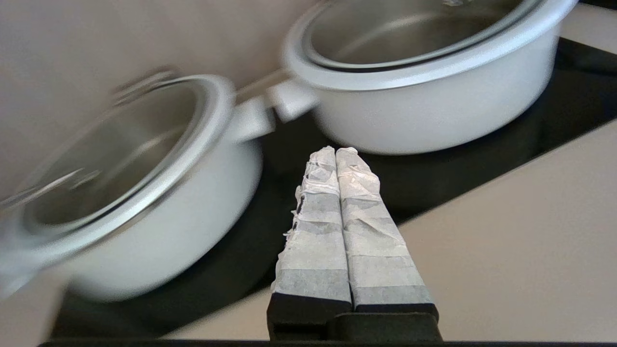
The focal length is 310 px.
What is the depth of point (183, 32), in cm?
52.6
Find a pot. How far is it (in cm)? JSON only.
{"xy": [434, 113], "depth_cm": 32.3}
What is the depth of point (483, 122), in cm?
34.4
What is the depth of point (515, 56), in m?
0.300
